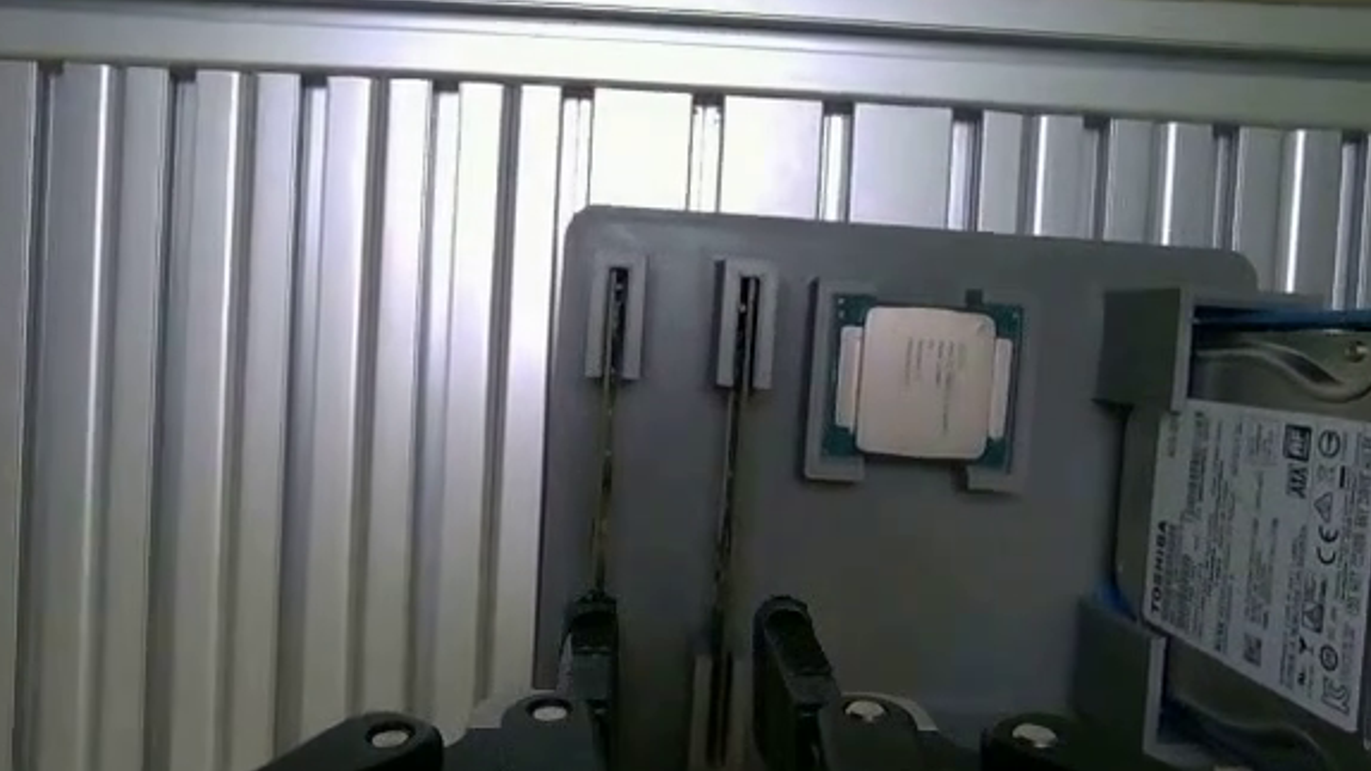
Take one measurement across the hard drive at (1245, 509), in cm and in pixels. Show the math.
Actual size ≈ 10.3 cm
Edge pixels: (1245, 318), (1245, 760)
Size in the image = 760 − 318 = 442 px
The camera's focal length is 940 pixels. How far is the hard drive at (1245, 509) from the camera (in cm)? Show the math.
Distance from the camera = focal length × actual size ÷ size in the image = 940 × 10.3 ÷ 442 = 21.9 cm
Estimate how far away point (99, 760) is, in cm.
29.0
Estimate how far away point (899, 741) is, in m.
0.100
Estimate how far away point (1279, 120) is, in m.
0.286
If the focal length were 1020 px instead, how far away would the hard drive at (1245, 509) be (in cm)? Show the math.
Distance from the camera = focal length × actual size ÷ size in the image = 1020 × 10.3 ÷ 442 = 23.8 cm
